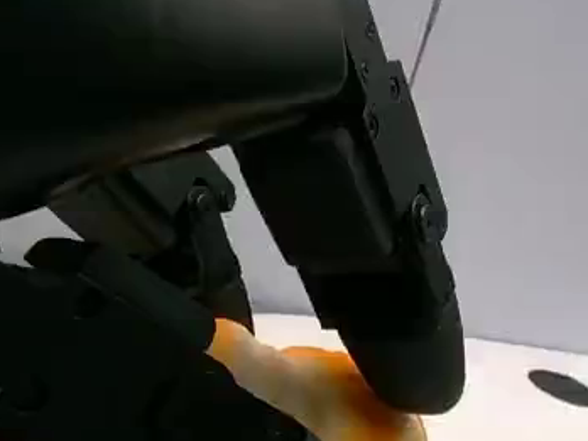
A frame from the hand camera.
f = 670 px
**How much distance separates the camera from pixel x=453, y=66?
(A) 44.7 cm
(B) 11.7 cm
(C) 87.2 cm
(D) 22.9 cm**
(A)

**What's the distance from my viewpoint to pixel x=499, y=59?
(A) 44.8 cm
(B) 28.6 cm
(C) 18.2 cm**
(A)

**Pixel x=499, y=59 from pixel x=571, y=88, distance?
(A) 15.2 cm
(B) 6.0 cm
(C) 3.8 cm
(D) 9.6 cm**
(B)

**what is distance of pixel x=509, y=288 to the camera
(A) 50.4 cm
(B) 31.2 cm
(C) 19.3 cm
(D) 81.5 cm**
(A)

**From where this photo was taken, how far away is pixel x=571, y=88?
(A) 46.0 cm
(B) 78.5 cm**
(A)

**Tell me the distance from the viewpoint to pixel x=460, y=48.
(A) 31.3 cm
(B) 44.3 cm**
(B)

